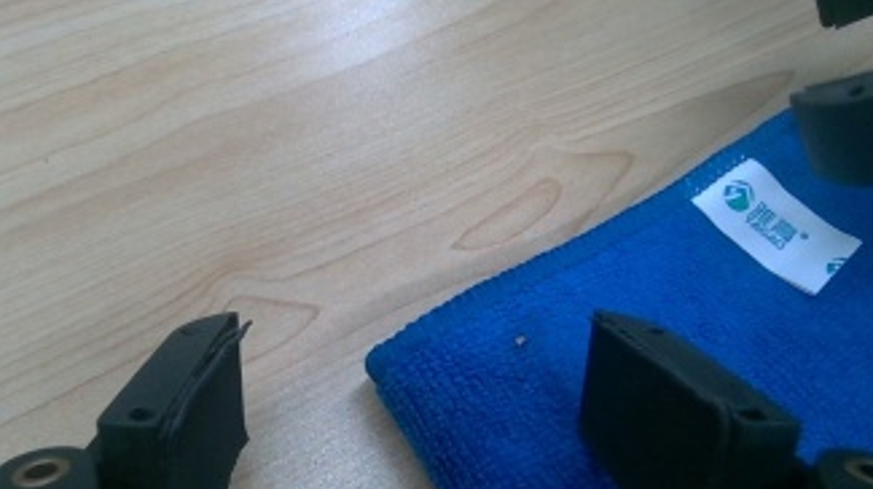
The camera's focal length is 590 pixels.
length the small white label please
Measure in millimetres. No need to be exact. 34 mm.
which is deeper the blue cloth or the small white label The small white label.
